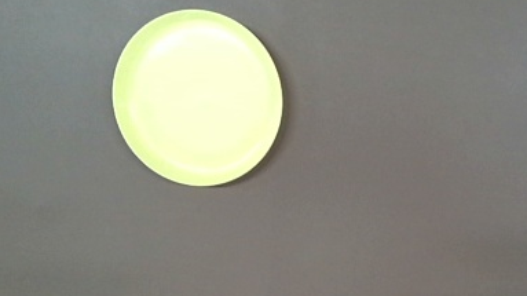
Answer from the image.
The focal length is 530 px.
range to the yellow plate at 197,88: 0.581 m
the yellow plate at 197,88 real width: 0.182 m
